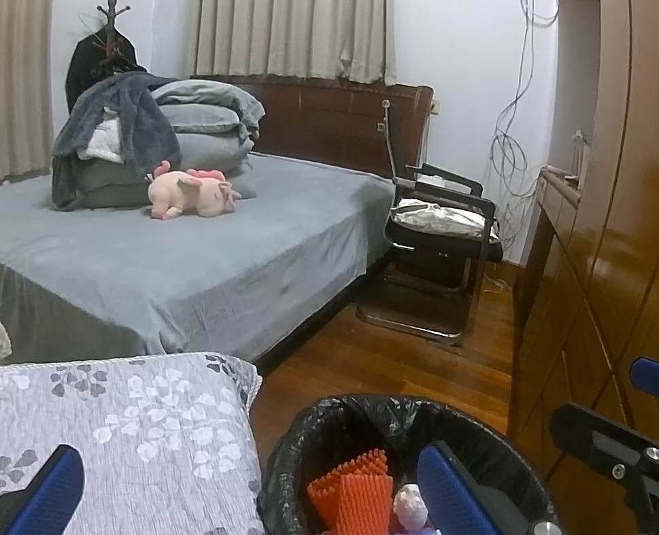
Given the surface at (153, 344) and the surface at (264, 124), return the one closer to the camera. the surface at (153, 344)
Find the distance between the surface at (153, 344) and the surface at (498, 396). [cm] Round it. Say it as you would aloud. one hundred twenty-four centimetres
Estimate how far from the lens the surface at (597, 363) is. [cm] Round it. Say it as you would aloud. sixty-seven centimetres
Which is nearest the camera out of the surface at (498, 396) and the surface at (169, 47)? the surface at (498, 396)
